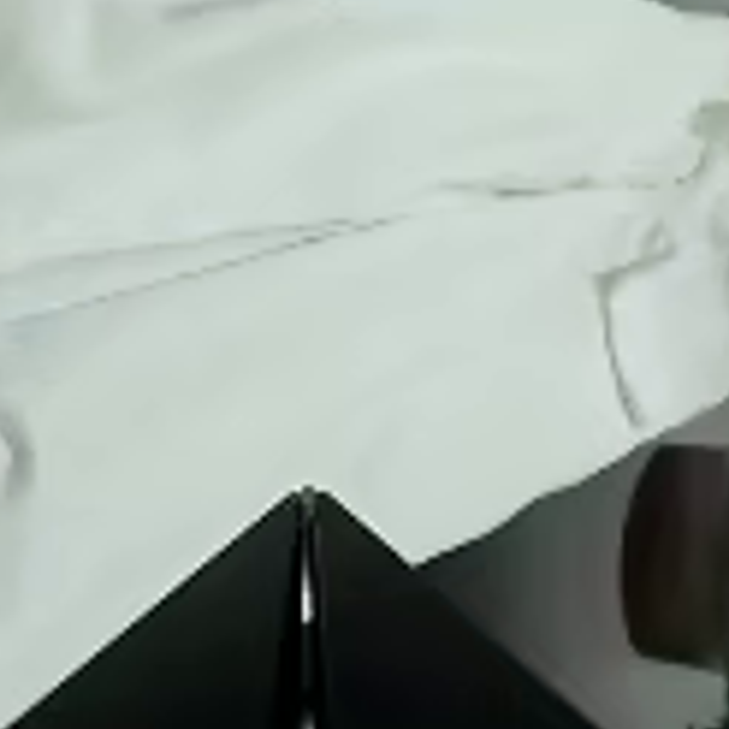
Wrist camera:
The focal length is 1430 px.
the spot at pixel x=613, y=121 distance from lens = 61.5 cm.
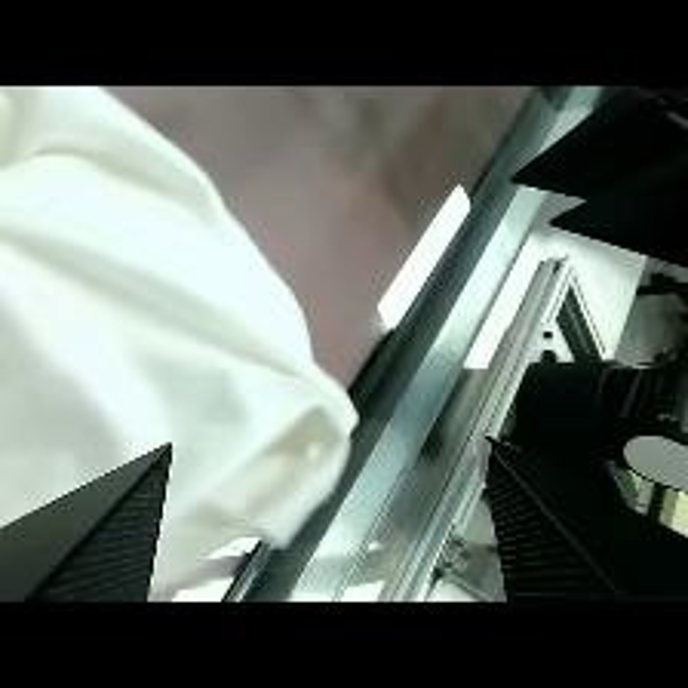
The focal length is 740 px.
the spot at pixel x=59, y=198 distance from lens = 35.6 cm.
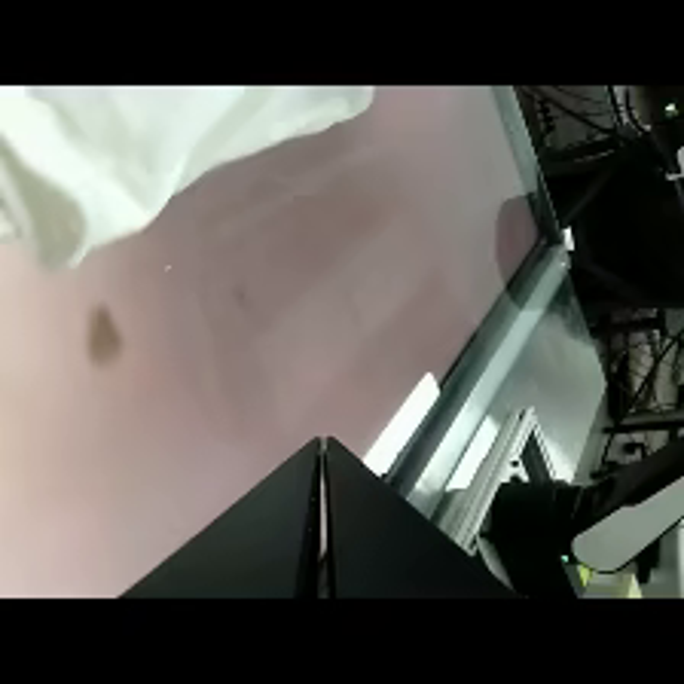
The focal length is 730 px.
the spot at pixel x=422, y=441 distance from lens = 80.6 cm.
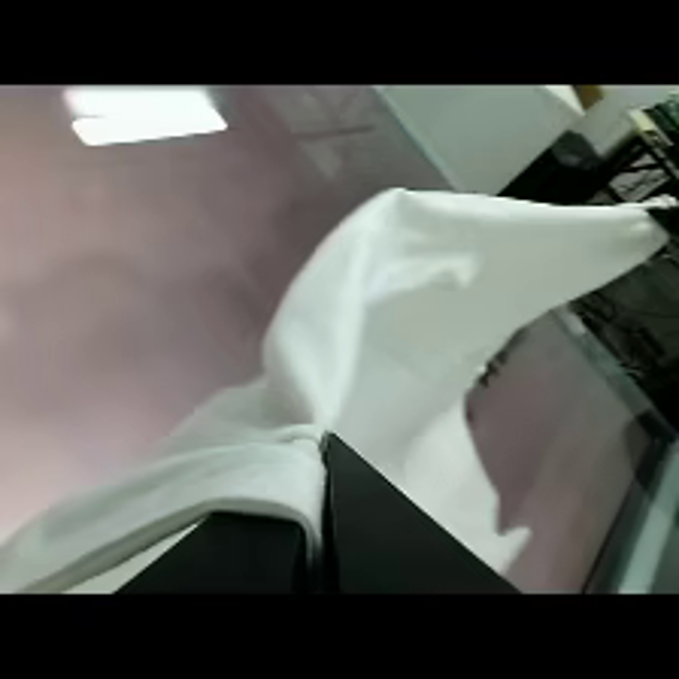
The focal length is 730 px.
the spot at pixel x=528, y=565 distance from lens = 80.3 cm.
